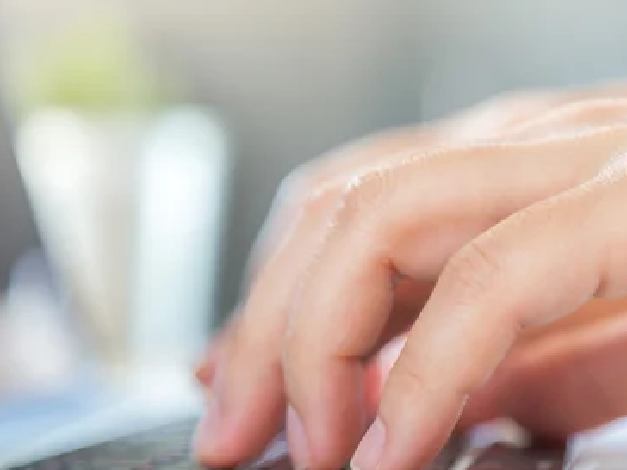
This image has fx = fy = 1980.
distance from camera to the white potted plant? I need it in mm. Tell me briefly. In this image, the depth of the white potted plant is roughly 847 mm.
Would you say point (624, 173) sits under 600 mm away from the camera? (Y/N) Y
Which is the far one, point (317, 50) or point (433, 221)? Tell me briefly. Of the two, point (317, 50) and point (433, 221), the farther is point (317, 50).
